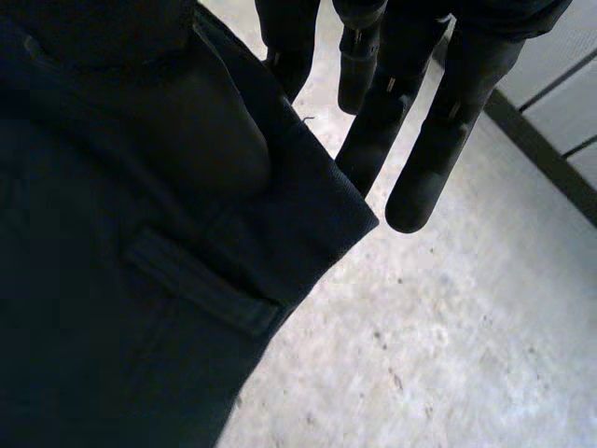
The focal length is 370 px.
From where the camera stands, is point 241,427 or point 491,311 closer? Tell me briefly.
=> It's point 241,427.
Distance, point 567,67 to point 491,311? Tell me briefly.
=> It's about 76.8 centimetres.
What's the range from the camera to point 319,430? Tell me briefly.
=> Depth: 52.3 centimetres.
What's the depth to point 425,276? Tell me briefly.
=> Looks like 75.5 centimetres.
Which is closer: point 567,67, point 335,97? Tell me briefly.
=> That's point 335,97.
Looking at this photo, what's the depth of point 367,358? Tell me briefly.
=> It's roughly 61.0 centimetres from the lens.
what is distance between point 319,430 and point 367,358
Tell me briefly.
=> They're about 14.1 centimetres apart.
